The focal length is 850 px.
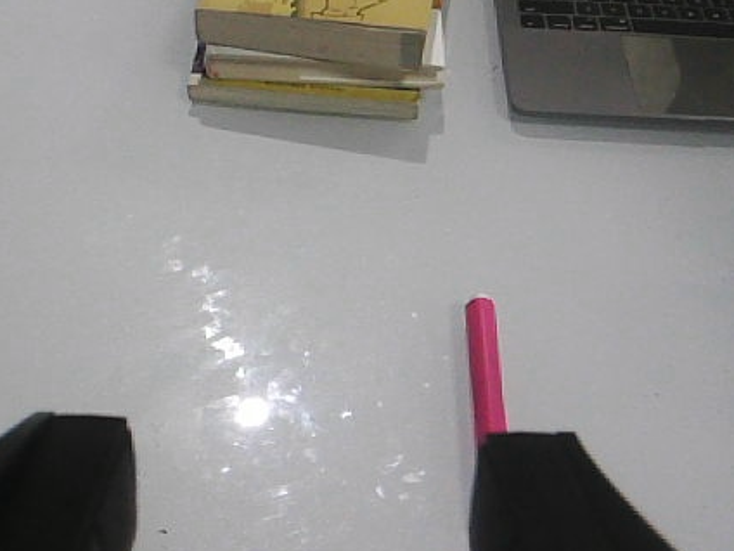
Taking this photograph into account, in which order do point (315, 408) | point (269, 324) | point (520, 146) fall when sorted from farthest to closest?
point (520, 146) → point (269, 324) → point (315, 408)

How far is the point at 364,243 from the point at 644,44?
0.908 ft

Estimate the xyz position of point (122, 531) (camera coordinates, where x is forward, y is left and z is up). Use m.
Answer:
(0.108, 0.032, -0.033)

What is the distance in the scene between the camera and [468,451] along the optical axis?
41.9 centimetres

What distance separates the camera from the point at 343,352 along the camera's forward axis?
0.449m

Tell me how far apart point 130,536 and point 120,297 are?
0.362 m

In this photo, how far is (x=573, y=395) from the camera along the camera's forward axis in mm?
444

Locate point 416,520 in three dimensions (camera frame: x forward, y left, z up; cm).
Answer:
(39.4, -2.3, -11.3)

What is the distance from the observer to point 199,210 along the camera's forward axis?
0.505 metres

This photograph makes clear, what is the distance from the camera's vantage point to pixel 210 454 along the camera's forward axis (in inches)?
15.96

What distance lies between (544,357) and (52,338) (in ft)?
0.854

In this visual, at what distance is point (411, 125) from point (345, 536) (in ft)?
0.941

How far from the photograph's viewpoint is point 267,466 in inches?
15.92

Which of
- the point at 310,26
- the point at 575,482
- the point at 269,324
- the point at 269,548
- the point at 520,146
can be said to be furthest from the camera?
the point at 520,146

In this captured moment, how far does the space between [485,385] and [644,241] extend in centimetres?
15.5

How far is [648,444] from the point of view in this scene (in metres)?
0.430

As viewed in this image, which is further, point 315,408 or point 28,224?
point 28,224

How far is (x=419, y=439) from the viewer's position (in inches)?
16.57

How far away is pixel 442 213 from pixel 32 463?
432mm

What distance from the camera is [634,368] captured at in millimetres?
458

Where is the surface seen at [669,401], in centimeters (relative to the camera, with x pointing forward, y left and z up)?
(44.7, -15.4, -6.4)

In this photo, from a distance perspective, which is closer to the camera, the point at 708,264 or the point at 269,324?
the point at 269,324

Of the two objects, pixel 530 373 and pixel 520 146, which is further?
pixel 520 146
